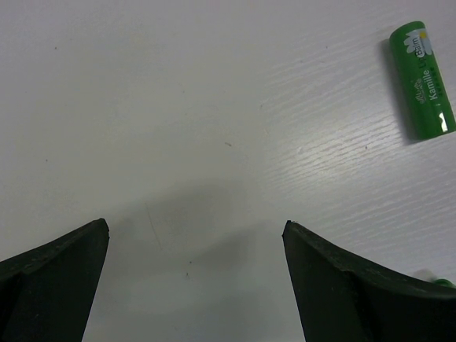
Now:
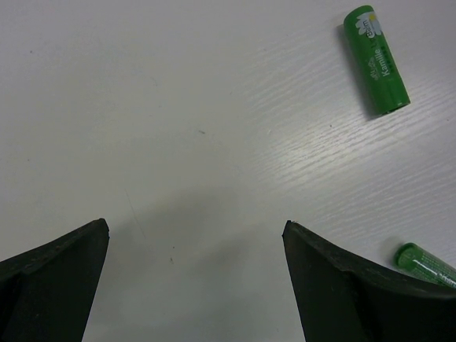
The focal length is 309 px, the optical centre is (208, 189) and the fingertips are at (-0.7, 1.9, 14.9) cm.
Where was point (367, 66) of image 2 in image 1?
[413, 87]
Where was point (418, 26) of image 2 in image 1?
out of view
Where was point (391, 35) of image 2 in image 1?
[440, 55]
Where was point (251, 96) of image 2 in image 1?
[282, 109]
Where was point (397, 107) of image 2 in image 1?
[441, 133]
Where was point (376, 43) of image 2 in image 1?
[426, 63]
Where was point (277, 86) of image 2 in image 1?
[311, 100]
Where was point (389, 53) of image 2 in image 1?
[439, 75]
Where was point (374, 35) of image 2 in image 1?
[424, 54]
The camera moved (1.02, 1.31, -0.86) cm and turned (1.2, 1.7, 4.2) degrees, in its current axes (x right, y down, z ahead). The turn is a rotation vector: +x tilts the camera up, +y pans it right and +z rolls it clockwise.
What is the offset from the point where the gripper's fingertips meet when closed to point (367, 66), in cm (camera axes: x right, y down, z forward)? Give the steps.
Same point in image 1: (413, 87)
Lens distortion: small
With the camera's turn undone = (413, 87) rotated by (-1.2, -1.7, -4.2) degrees = (391, 82)
Shift in x = 391 − 367 = 24 px
Pixels from centre = 391 − 208 = 183 px
Depth = (focal length × move right − pixels from centre × move ahead) ÷ shift = (309 × 1.02 − 183 × (-0.86)) ÷ 24 = (315.18 − (-157.38)) ÷ 24 = 472.56 ÷ 24 = 19.7 cm
Right of the camera = (x − centre x) × depth ÷ focal length = (367 − 208) × 19.7 ÷ 309 = 10.1 cm
Down from the camera = (y − centre y) × depth ÷ focal length = (66 − 189) × 19.7 ÷ 309 = -7.8 cm
From the fingertips = (right, down, depth) − fingertips = (10.1, -7.8, 19.7) − (-0.7, 1.9, 14.9) = (10.8, -9.7, 4.8) cm
Between the fingers? no
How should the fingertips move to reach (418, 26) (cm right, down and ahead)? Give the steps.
Same point in image 1: out of view, so can't triangulate
Estimated depth ≈ 20.0 cm
Right of the camera ≈ 13.8 cm
Down from the camera ≈ -10.7 cm
From the fingertips = (right, down, depth) − fingertips = (13.8, -10.7, 20.0) − (-0.7, 1.9, 14.9) = (14.5, -12.6, 5.1) cm
Between the fingers? no
